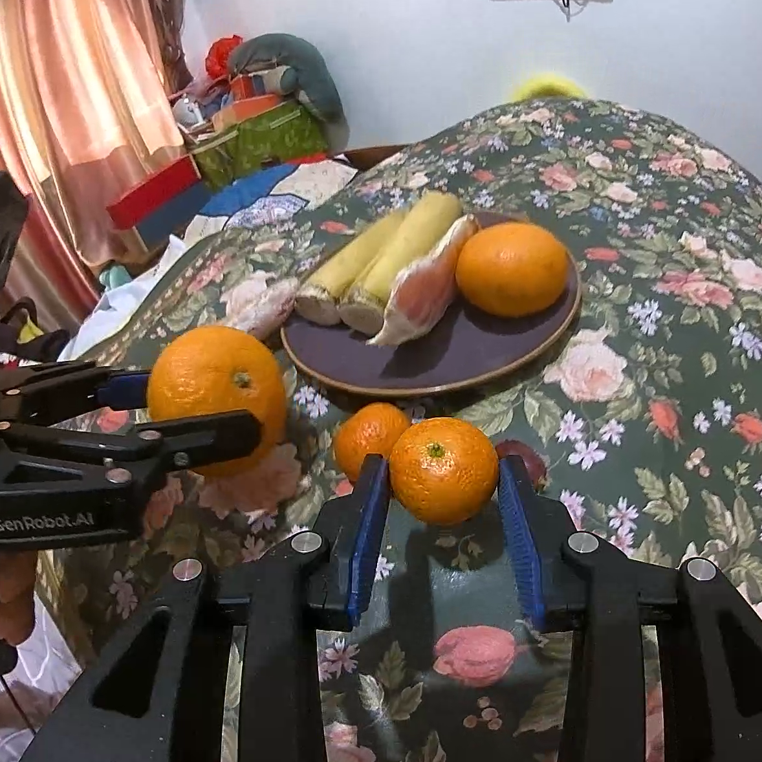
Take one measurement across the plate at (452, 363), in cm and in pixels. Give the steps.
Actual size ≈ 15.5 cm
Opposite edges: (298, 369), (576, 315)
Apparent size = sqrt((576 - 298)^2 + (369 - 315)^2) = 283 px
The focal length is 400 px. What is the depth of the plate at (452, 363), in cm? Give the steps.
Depth = focal length * actual size / apparent size = 400 * 15.5 / 283 = 21.9 cm
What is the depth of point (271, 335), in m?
0.254
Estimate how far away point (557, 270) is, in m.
0.205
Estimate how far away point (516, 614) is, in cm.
12.4
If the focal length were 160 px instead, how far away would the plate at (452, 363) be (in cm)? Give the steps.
Depth = focal length * actual size / apparent size = 160 * 15.5 / 283 = 8.8 cm
